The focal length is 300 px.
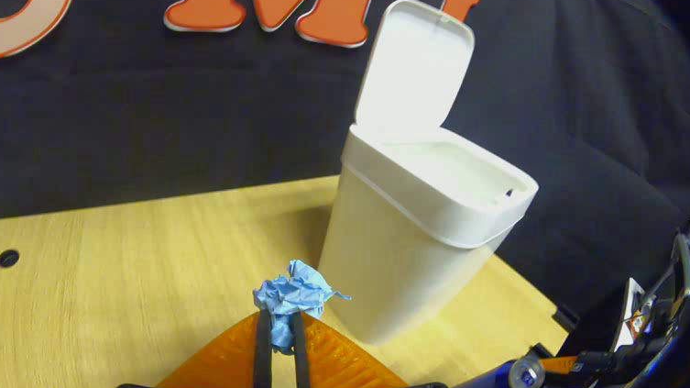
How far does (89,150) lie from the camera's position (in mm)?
338

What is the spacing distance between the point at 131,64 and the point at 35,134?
21.2cm

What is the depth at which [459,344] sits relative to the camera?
0.469 meters

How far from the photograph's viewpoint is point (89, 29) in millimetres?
222

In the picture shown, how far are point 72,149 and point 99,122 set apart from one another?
7.6 centimetres

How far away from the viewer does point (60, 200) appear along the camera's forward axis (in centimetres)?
34.2

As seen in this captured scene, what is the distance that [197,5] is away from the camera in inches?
11.25

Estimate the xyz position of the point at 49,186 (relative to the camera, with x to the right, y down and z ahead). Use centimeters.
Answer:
(-51.0, -1.4, 31.6)

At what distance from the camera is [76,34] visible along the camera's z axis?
0.212 metres

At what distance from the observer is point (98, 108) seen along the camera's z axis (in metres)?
0.309

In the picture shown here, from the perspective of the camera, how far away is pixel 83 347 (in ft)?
0.743

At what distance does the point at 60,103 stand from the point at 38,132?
0.235ft

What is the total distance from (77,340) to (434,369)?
22.59 inches

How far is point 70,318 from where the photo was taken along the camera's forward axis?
24.4 cm

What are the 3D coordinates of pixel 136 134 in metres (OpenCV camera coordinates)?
(-0.331, -0.112, 0.378)

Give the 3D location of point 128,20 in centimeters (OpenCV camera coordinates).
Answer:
(-28.1, -28.1, 25.4)

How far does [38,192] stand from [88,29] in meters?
0.342

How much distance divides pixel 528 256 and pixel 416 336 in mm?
439
